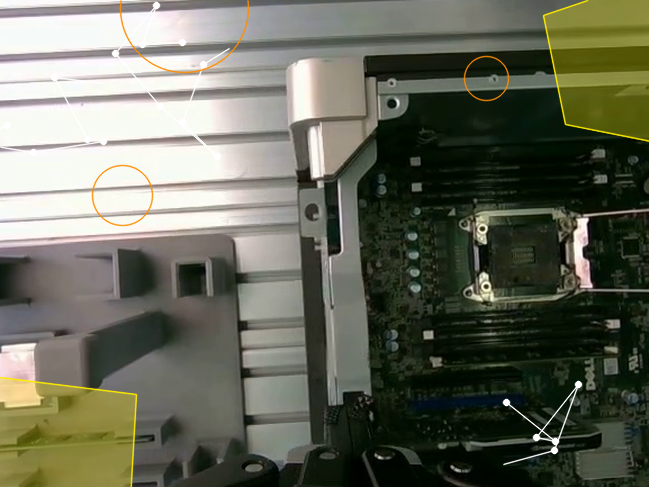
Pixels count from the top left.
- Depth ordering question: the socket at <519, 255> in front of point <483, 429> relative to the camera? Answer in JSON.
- {"result": false}
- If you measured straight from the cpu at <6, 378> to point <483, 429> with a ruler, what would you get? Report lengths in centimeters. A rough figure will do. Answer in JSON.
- {"result_cm": 36}
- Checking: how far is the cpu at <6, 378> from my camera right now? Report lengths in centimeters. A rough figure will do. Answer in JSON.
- {"result_cm": 35}
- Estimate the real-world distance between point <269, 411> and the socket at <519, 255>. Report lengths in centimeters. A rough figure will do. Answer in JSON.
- {"result_cm": 24}
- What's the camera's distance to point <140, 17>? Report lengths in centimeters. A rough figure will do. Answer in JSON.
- {"result_cm": 38}
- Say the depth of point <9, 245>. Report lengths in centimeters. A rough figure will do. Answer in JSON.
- {"result_cm": 37}
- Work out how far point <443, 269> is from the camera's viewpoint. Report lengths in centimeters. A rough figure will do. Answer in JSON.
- {"result_cm": 36}
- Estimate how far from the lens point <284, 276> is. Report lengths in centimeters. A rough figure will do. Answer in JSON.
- {"result_cm": 38}
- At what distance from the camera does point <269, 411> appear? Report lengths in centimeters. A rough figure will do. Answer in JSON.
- {"result_cm": 37}
